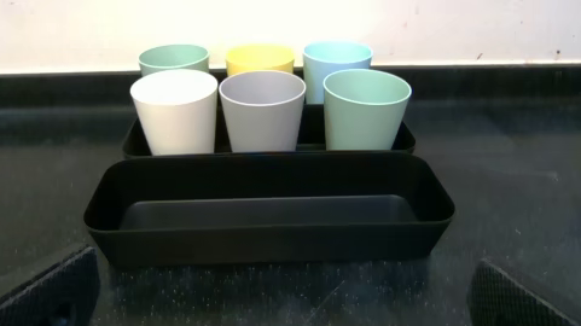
[request] Depth of the white cup @ (179, 86) from the viewer? No need to be exact. Tell me briefly.
[reply] 369 millimetres.
[request] Jaw opening for the mint cup @ (353, 126)? No need to be exact. Tell me briefly.
[reply] Best guess: 65 millimetres.
[request] Compare the depth of the blue cup @ (342, 51) and the mint cup @ (353, 126). Which is farther? Answer in a sentence.
[reply] The blue cup is more distant.
[request] What is the distance between the mint cup @ (353, 126) and the blue cup @ (342, 51), measured point to point? No need to be exact. Tell me briefly.
[reply] Best guess: 165 millimetres.
